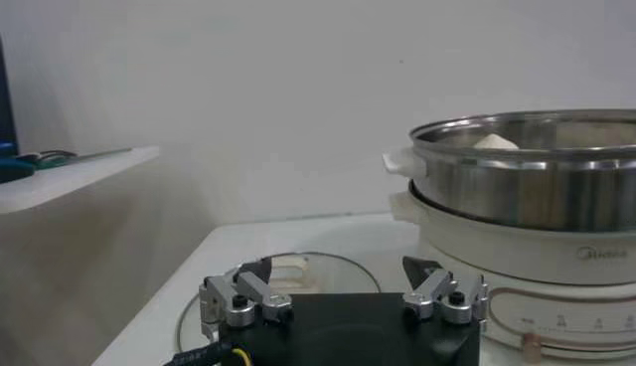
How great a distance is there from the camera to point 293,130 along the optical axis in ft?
2.310

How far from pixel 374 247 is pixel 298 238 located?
0.158 m

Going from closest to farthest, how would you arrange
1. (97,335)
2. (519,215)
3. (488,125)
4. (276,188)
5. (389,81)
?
(519,215) → (488,125) → (389,81) → (276,188) → (97,335)

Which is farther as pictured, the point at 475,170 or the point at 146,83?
the point at 146,83

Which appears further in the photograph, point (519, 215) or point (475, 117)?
point (475, 117)

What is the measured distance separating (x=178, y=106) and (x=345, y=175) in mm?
389

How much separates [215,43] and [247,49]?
6.7 cm

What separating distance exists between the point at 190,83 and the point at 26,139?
0.399m

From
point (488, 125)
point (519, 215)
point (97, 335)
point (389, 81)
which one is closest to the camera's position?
point (519, 215)

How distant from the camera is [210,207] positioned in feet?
2.498

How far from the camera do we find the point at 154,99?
0.693 meters

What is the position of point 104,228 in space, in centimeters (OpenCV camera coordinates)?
(-52.2, 10.1, 78.2)

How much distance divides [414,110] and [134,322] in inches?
24.40

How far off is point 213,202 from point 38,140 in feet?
1.334

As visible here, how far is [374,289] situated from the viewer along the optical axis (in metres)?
0.473

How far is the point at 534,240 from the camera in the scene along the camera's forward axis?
29.1cm

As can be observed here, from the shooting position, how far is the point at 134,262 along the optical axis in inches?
31.79

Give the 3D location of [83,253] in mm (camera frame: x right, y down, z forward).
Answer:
(-588, 166, 801)

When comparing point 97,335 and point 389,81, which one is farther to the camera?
point 97,335

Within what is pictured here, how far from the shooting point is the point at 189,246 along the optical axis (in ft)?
2.597

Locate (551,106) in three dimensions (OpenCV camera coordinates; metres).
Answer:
(0.478, -0.164, 0.672)

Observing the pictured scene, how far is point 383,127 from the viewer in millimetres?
696

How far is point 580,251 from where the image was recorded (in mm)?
278
